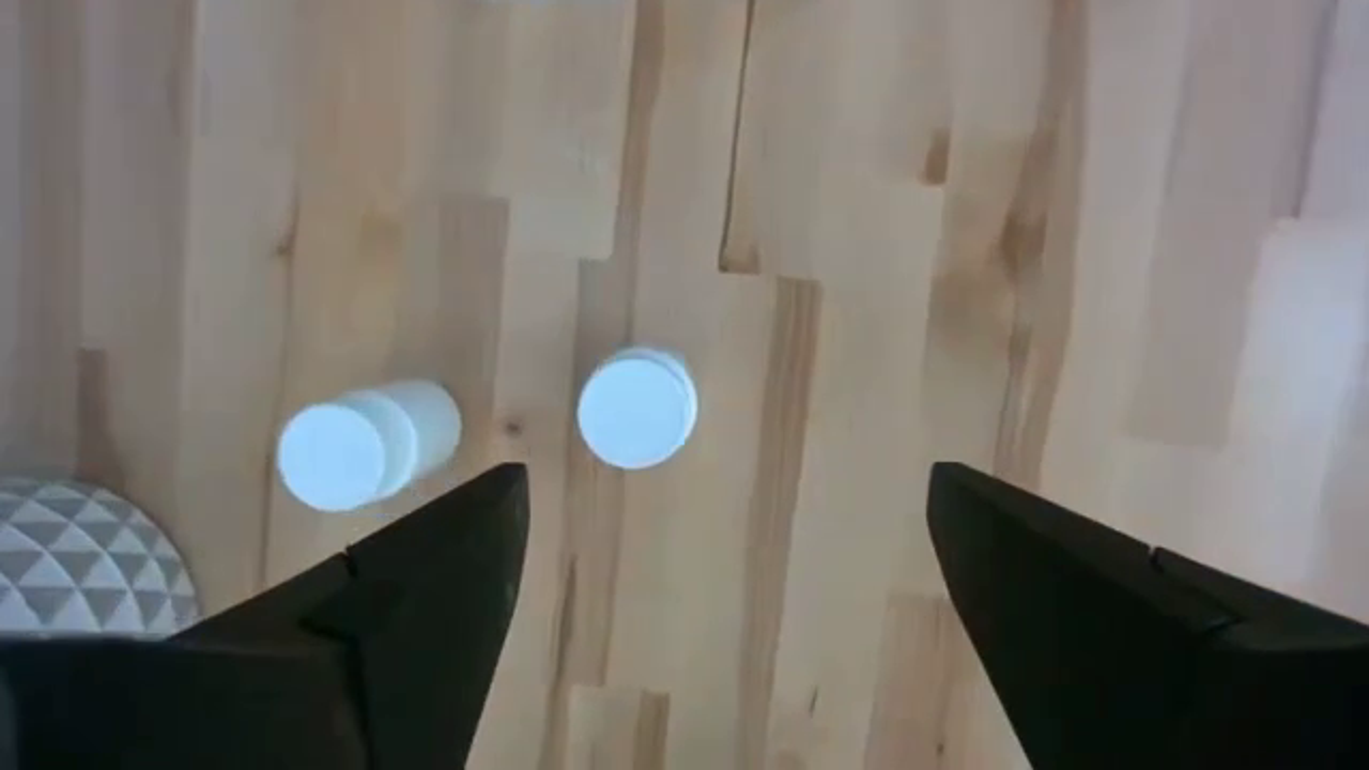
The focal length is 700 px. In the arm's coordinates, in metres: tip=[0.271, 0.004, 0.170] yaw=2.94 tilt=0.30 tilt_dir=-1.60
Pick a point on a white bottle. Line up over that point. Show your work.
White bottle: at (368, 439)
Spot straight below the gripper: (727, 400)
Gap right in the picture ≈ -0.116 m
Gap up in the picture ≈ -0.006 m
Picture right, in the arm's axes = (cos(yaw), sin(yaw)) = (cos(2.94), sin(2.94)) = (-0.980, 0.200)
Picture up, in the arm's axes = (-sin(yaw), cos(yaw)) = (-0.200, -0.980)
Move = gap right × picture right + gap up × picture up = -0.116 × (-0.980, 0.200) + (-0.006) × (-0.200, -0.980) = (0.115, -0.017) m
New position = tip + move = (0.271, 0.004) + (0.115, -0.017) = (0.386, -0.013) m
Length of the move = √(0.115² + (-0.017)²) = 0.116 m
Lined up before moving (within 0.02 m)? 0.116 ≥ 0.02, so no
